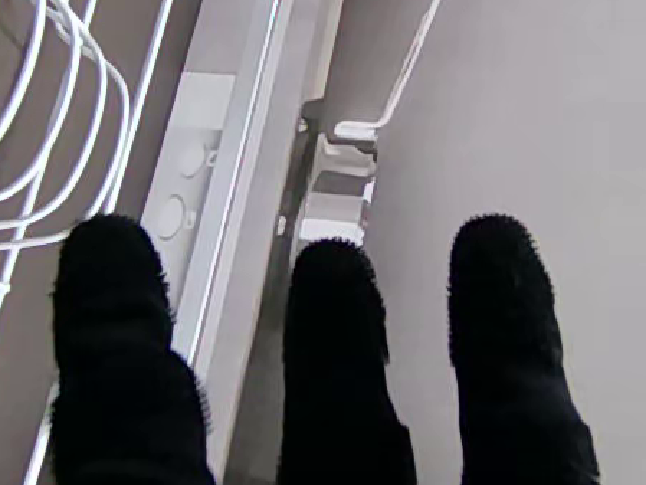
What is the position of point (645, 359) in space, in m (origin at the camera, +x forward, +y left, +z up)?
(0.476, -0.189, -0.067)

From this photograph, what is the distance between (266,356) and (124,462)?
1.274ft

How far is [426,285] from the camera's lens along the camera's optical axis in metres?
0.507

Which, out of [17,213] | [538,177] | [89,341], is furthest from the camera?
[538,177]

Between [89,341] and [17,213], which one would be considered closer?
[89,341]

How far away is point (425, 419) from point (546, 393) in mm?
362

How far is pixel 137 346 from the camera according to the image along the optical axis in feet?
0.333

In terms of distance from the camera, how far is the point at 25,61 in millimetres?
319

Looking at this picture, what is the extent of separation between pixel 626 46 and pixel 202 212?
0.334 metres

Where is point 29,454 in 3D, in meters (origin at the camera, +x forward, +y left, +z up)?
(0.389, 0.144, -0.103)

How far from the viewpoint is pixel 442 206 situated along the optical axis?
53.9 centimetres

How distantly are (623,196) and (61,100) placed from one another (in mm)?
361

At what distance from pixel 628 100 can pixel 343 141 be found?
0.203 m

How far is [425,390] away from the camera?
1.543ft

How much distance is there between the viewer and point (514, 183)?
0.538m

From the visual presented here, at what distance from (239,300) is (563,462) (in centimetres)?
37.2

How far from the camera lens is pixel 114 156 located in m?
0.414

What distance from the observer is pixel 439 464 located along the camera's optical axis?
0.450 metres

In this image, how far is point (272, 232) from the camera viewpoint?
0.482m

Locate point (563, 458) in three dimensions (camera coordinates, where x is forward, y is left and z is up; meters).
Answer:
(0.106, -0.031, -0.028)

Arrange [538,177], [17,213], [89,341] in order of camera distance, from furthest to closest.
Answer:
[538,177]
[17,213]
[89,341]
